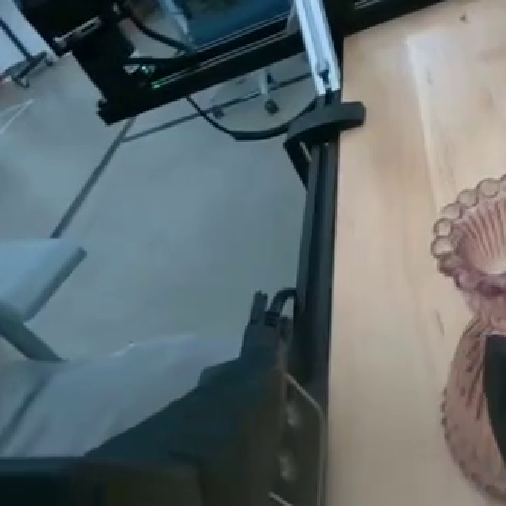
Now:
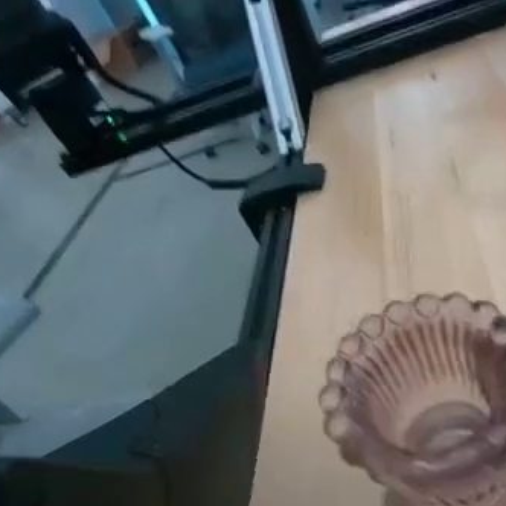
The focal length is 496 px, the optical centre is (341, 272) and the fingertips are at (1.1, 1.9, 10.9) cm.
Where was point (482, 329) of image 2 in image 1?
out of view
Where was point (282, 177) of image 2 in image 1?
[323, 115]
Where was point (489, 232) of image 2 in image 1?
out of view
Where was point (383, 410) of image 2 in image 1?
[478, 258]
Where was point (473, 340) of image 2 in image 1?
out of view
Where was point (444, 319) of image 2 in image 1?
out of view
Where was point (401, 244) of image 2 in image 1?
[446, 170]
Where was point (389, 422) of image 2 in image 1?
[482, 264]
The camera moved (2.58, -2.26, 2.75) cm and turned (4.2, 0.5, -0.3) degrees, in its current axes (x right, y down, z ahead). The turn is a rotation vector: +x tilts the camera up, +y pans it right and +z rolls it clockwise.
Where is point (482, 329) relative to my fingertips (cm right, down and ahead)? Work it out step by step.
Match in image 1: out of view, so can't triangulate
Depth ≈ 9.3 cm
Right of the camera = (x - centre x) × depth / focal length = (482 - 341) × 9.3 / 496 = 2.6 cm
Down from the camera = (y - centre y) × depth / focal length = (329 - 272) × 9.3 / 496 = 1.1 cm
Offset = (right, down, depth) - fingertips = (2.6, 1.1, 9.3) - (1.1, 1.9, 10.9) = (1.5, -0.8, -1.6) cm
Would closing now pinch that exact spot? maybe
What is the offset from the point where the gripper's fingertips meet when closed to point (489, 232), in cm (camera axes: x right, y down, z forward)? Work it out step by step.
Match in image 1: out of view, so can't triangulate
Depth ≈ 23.8 cm
Right of the camera = (x - centre x) × depth / focal length = (489 - 341) × 23.8 / 496 = 7.1 cm
Down from the camera = (y - centre y) × depth / focal length = (232 - 272) × 23.8 / 496 = -1.9 cm
Offset = (right, down, depth) - fingertips = (7.1, -1.9, 23.8) - (1.1, 1.9, 10.9) = (6.0, -3.8, 12.9) cm
Would closing now pinch that exact spot? no
